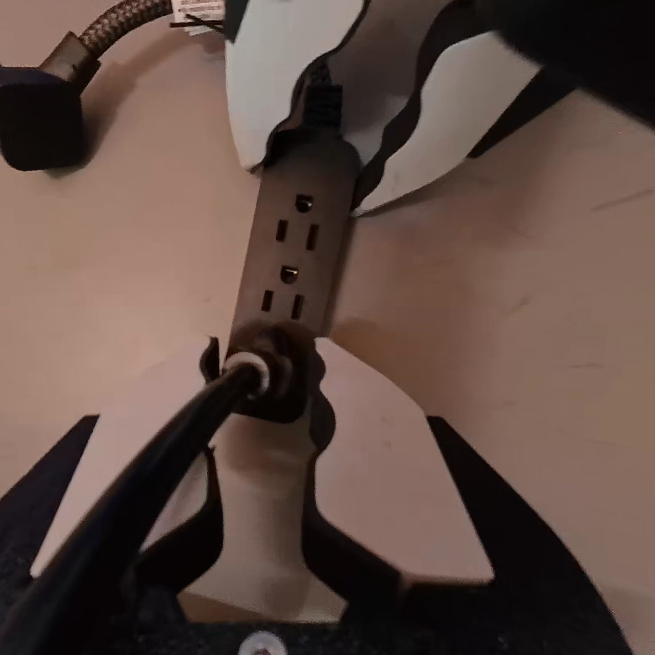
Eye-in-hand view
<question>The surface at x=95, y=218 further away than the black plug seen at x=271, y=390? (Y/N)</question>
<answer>Y</answer>
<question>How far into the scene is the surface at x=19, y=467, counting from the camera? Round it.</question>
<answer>18 centimeters</answer>
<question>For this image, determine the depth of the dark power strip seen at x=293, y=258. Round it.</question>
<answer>18 centimeters</answer>
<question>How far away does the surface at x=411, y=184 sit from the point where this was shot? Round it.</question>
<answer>17 centimeters</answer>
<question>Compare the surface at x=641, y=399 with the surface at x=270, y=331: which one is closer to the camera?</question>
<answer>the surface at x=270, y=331</answer>
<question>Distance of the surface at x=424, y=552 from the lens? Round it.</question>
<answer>6 centimeters</answer>
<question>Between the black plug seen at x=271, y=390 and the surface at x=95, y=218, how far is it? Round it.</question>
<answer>13 centimeters</answer>
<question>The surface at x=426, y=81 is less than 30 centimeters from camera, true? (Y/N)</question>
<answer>Y</answer>
